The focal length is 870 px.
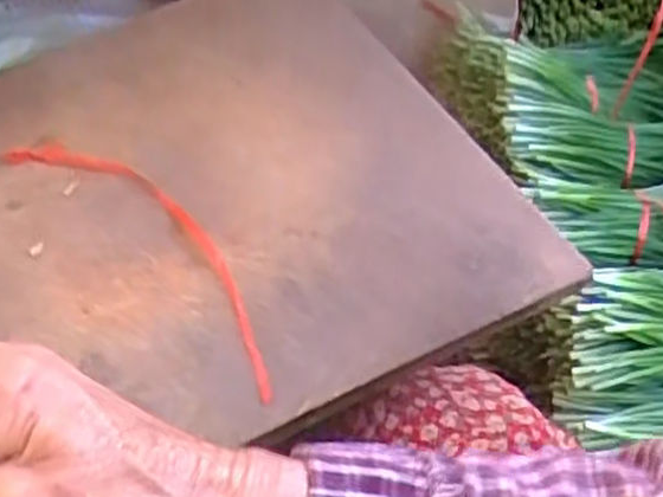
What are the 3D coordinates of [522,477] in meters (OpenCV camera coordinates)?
(0.070, 0.083, 0.317)

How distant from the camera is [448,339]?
0.502 m

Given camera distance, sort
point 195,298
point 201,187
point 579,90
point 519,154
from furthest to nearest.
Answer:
point 579,90
point 519,154
point 201,187
point 195,298

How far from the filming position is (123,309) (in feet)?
1.825

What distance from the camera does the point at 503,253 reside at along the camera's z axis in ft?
1.774

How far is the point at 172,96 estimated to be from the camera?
72.4cm

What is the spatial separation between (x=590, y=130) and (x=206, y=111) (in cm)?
41.2

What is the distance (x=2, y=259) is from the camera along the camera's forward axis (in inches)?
23.75

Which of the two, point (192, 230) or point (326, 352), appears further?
point (192, 230)

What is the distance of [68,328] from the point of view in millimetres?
555

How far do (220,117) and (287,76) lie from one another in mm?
67

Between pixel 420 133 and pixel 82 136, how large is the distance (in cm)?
26.9

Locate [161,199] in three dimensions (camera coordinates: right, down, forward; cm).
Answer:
(-12.2, -3.5, 63.0)

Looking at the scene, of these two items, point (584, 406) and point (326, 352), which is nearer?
point (326, 352)

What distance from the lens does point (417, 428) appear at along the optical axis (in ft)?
1.755

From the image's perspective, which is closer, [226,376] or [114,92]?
[226,376]

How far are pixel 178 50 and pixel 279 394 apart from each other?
0.412 m

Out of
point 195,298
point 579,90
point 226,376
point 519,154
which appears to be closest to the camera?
point 226,376

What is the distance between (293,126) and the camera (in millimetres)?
684

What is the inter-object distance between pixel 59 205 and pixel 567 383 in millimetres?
416

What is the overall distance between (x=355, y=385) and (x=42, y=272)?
235 mm

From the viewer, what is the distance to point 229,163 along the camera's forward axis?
25.36 inches

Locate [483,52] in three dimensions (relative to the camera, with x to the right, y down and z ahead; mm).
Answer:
(189, -243, 1080)
